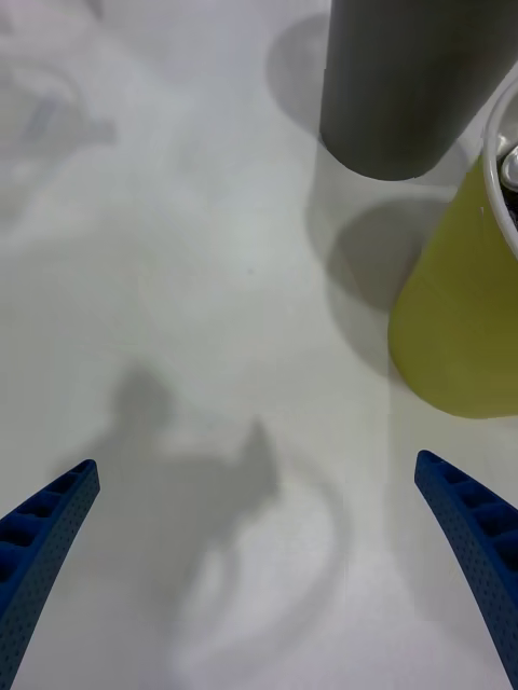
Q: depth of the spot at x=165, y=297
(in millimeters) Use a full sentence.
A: The distance between the lens and the spot at x=165, y=297 is 419 millimeters.
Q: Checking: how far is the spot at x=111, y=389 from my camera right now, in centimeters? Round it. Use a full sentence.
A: In camera coordinates, the spot at x=111, y=389 has a depth of 39 centimeters.
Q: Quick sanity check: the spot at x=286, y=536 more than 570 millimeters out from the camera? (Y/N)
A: N
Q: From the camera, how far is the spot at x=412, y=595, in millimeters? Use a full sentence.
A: Seen from the camera, the spot at x=412, y=595 lies at a depth of 347 millimeters.
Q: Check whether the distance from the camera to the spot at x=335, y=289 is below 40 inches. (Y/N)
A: Y
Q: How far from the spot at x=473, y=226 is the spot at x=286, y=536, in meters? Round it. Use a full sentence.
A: The vector from the spot at x=286, y=536 to the spot at x=473, y=226 has a length of 0.27 meters.
